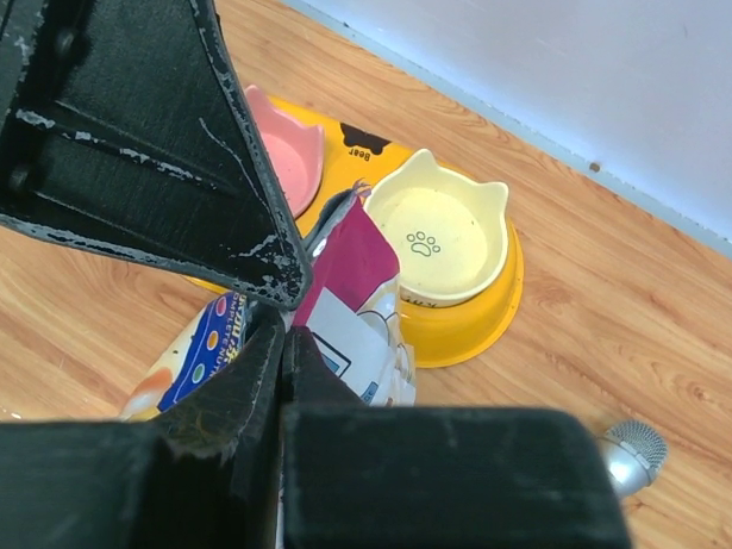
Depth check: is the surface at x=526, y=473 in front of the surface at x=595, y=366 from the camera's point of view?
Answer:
Yes.
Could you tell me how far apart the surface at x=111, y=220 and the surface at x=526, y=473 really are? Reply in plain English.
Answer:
Looks like 11.2 centimeters.
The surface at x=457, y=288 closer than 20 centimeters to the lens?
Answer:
No.
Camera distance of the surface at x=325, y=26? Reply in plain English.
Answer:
Roughly 56.7 centimeters.
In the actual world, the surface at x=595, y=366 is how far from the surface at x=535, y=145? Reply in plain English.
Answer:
It's about 23.5 centimeters.
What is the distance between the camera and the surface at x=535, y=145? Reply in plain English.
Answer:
56.8 centimeters from the camera.
